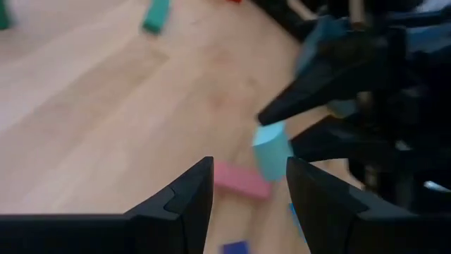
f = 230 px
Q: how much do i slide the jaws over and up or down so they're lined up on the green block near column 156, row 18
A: 10.7 cm to the left / 9.1 cm up
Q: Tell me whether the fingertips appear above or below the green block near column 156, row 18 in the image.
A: below
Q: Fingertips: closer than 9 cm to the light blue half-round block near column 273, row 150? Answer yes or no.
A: yes
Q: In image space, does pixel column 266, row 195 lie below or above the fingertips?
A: below
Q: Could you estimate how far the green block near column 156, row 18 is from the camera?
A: 30.6 cm
